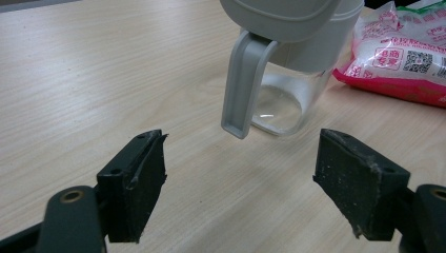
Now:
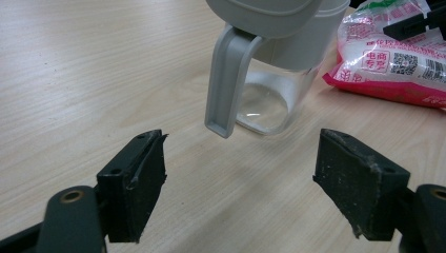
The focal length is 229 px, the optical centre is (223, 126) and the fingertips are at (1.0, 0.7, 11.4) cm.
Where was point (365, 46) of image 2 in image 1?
[379, 44]
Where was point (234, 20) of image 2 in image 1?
[250, 26]
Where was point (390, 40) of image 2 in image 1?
[405, 37]
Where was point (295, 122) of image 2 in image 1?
[309, 123]
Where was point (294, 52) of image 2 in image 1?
[308, 55]
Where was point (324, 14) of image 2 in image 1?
[339, 17]
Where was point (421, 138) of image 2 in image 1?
[439, 139]
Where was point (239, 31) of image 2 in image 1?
[255, 36]
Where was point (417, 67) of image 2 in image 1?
[431, 65]
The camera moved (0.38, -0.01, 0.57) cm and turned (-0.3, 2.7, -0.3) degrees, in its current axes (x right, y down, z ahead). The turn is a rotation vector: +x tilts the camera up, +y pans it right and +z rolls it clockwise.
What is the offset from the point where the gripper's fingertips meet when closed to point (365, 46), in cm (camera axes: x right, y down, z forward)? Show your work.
In image 1: (379, 44)
Lens distortion: small
Without the rotation = (379, 44) rotated by (0.3, -2.7, 0.3) degrees = (364, 46)
Shift in x = 364 − 365 = -1 px, too small to triangulate
Depth by eye ≈ 24.7 cm
Right of the camera ≈ 15.5 cm
Down from the camera ≈ -8.7 cm
From the fingertips = (right, down, depth) − fingertips = (15.5, -8.7, 24.7) − (1.0, 0.7, 11.4) = (14.5, -9.4, 13.3) cm
If I closed now, would that point be between the fingertips? no
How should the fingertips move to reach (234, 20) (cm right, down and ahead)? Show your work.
In image 1: (250, 26)
Lens distortion: small
Without the rotation = (250, 26) rotated by (0.3, -2.7, 0.3) degrees = (240, 25)
Shift in x = 240 − 234 = 6 px, too small to triangulate
Depth by eye ≈ 12.5 cm
Right of the camera = (x − centre x) × depth / focal length = (234 − 223) × 12.5 / 229 = 0.6 cm
Down from the camera = (y − centre y) × depth / focal length = (20 − 126) × 12.5 / 229 = -5.8 cm
From the fingertips = (right, down, depth) − fingertips = (0.6, -5.8, 12.5) − (1.0, 0.7, 11.4) = (-0.4, -6.5, 1.1) cm
If I closed now, would that point be between the fingertips? no
